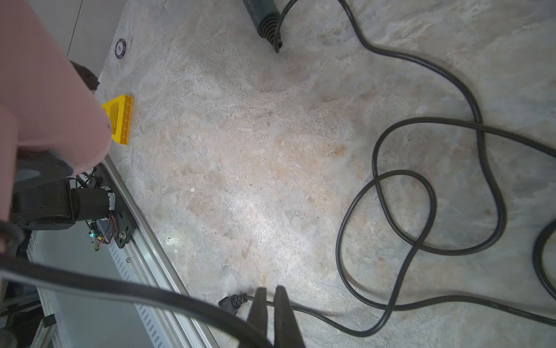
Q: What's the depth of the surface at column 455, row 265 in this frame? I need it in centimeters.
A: approx. 17.7cm
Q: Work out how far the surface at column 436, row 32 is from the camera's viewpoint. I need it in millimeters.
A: approx. 186mm
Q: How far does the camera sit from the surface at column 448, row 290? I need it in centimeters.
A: approx. 18.0cm
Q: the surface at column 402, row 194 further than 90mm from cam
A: yes
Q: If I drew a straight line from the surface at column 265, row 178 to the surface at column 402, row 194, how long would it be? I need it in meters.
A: approx. 0.159m
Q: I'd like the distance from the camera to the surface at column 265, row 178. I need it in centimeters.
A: approx. 27.0cm
